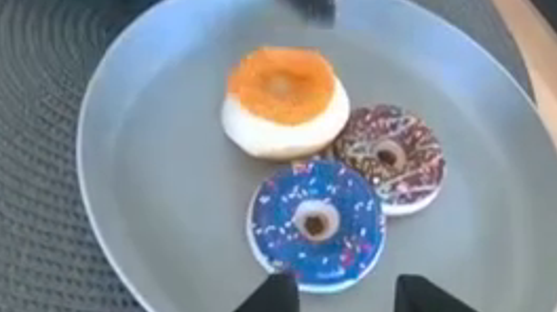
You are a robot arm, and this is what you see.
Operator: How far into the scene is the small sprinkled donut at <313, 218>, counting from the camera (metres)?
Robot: about 0.240 m
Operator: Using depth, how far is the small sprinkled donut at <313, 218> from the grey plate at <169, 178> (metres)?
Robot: about 0.058 m
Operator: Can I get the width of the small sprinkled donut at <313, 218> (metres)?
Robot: about 0.047 m
